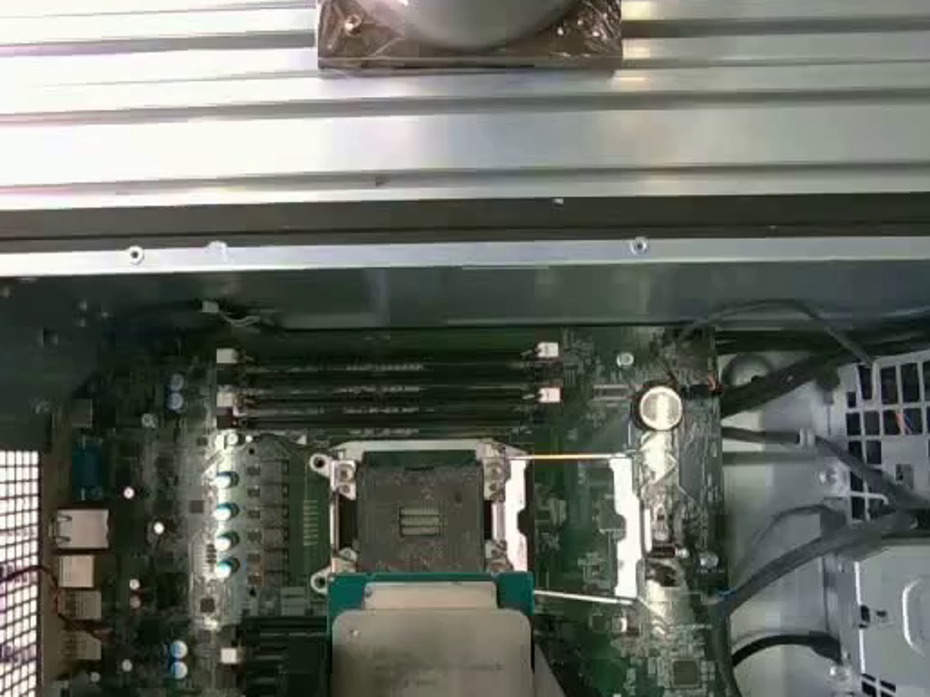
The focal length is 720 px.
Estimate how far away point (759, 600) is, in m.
0.344
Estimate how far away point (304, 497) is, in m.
0.338
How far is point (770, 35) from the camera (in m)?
0.374
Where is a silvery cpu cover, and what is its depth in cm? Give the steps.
Position in the image: (396, 9)
Opposite edges: (318, 10), (620, 10)
Span in the image = 620 − 318 = 302 px
True span ≈ 15.6 cm
Depth = focal length × true span ÷ span in the image = 720 × 15.6 ÷ 302 = 37.2 cm
